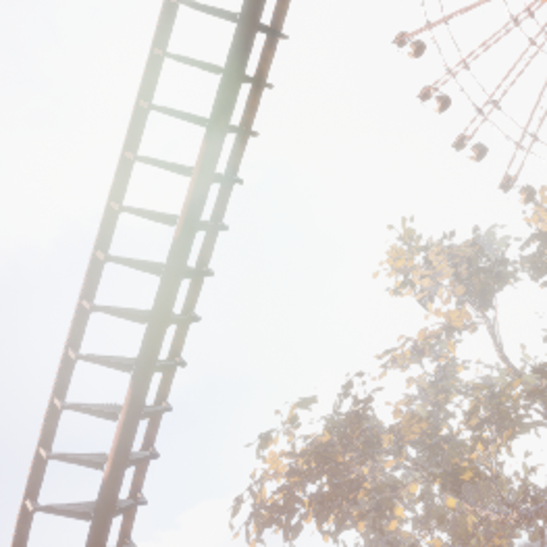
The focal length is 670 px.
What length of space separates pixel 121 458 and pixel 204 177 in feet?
16.8

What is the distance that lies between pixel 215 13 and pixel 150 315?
5.23 m

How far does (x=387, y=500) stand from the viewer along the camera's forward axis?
53417 mm

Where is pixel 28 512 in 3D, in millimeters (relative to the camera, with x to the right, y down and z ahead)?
(-4399, 4112, 12274)

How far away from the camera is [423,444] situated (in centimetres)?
5138

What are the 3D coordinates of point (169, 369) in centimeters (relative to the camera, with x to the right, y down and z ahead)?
(-207, 174, 1323)

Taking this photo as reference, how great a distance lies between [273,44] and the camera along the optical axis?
38.6 ft

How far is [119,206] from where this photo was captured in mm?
11047

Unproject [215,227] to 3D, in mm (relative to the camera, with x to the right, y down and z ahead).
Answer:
(-1107, -929, 12152)

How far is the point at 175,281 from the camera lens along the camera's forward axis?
37.6 ft

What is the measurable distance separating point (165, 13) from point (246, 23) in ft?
4.58

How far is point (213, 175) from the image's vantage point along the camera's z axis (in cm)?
1113

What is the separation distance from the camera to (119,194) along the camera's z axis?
11340 mm

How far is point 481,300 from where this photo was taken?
63866mm

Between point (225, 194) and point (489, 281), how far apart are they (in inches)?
2109

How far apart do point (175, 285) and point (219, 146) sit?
2510mm

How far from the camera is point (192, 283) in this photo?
12848mm
